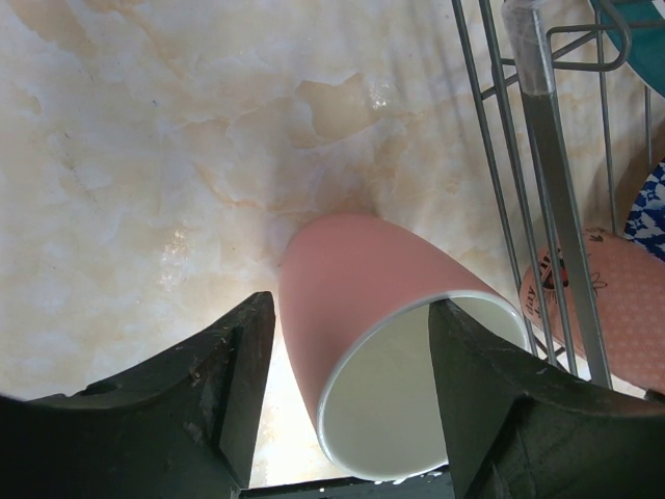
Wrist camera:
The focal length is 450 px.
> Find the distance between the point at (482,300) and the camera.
roughly 14.8 cm
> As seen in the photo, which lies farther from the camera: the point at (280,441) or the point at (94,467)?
the point at (280,441)
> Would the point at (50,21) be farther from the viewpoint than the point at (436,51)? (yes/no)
no
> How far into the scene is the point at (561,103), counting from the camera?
roughly 24.3 cm
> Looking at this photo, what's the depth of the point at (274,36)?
roughly 18.6 cm
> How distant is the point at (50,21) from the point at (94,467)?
roughly 16.9 cm
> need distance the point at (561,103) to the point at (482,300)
roughly 15.8 cm
